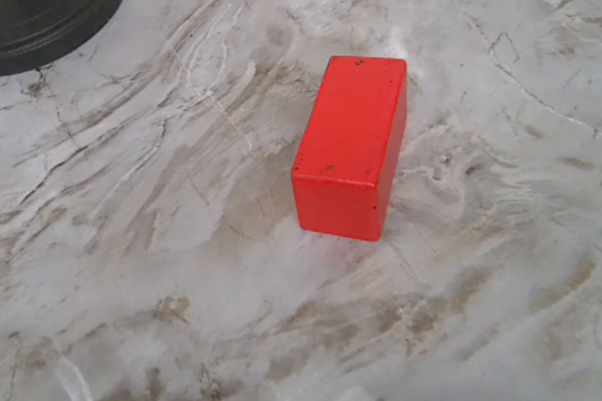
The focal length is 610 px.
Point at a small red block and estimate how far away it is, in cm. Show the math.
Location: (347, 155)
Endpoints: (330, 233), (368, 58)
Apparent span = sqrt((368 - 330)**2 + (233 - 58)**2) = 179 px
Physical span ~ 6.2 cm
Distance = focal length * physical span / apparent span = 610 * 6.2 / 179 = 21.1 cm
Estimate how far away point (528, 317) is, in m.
0.18
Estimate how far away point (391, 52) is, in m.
0.27
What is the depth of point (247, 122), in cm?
25.9
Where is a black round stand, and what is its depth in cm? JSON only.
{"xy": [4, 27], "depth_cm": 32.1}
